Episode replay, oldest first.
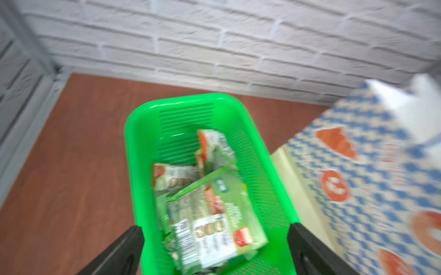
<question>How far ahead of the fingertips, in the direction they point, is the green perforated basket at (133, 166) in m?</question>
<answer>Still 0.151 m.</answer>
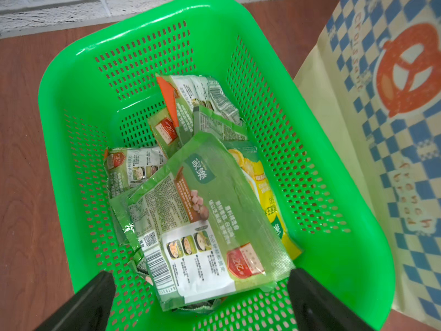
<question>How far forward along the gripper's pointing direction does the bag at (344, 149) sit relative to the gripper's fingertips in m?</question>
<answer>That'd be 0.121 m.</answer>
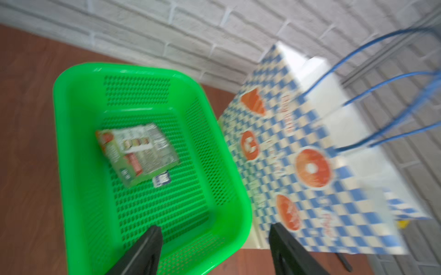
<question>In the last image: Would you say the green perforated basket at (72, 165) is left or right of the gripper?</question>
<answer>I'm going with left.</answer>
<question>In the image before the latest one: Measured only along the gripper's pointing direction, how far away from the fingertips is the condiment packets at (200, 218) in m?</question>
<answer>0.075 m in the pointing direction.</answer>
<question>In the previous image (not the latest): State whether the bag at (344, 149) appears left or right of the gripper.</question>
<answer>right</answer>
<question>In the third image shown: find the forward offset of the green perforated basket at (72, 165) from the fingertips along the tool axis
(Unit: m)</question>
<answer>Roughly 0.109 m ahead of the tips.</answer>
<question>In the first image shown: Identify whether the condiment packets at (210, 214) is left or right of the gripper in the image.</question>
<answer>Should be left.</answer>
